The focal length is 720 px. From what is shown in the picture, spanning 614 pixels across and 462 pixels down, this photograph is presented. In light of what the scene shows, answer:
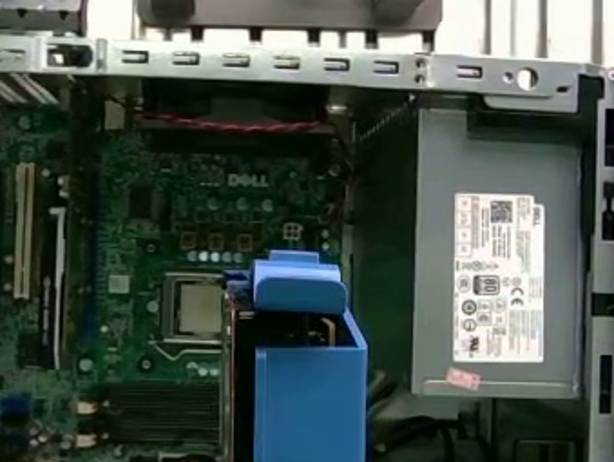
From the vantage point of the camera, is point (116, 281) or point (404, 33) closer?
point (116, 281)

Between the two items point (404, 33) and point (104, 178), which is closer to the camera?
point (104, 178)

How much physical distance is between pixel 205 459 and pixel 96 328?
0.350 ft

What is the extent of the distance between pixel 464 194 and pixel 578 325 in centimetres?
8.0

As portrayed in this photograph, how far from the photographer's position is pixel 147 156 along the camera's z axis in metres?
0.456

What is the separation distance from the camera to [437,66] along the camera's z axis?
32.3 centimetres

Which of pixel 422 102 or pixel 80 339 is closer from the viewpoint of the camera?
pixel 422 102

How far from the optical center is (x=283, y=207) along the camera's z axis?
18.30 inches

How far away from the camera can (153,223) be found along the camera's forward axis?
17.95 inches

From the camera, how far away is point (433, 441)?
48.5 cm

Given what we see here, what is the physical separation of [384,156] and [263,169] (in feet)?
0.322

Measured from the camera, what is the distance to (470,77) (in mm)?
325

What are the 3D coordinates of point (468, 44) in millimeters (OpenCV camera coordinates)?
(110, -129, 507)

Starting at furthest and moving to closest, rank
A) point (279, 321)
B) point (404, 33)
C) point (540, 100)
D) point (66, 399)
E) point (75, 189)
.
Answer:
point (404, 33) > point (66, 399) > point (75, 189) > point (540, 100) > point (279, 321)

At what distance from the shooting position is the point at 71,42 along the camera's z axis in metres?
0.302

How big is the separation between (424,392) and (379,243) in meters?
0.101

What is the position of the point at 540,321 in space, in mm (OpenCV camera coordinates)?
(107, 42, 341)

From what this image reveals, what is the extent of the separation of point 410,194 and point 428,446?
0.704 feet

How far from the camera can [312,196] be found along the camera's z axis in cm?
47.0

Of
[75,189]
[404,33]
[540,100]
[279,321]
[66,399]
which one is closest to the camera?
[279,321]

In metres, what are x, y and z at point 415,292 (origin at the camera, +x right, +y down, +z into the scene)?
(0.049, 0.028, 0.334)

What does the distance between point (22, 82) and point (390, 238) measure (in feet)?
0.706

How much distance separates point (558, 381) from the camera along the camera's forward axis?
13.40 inches
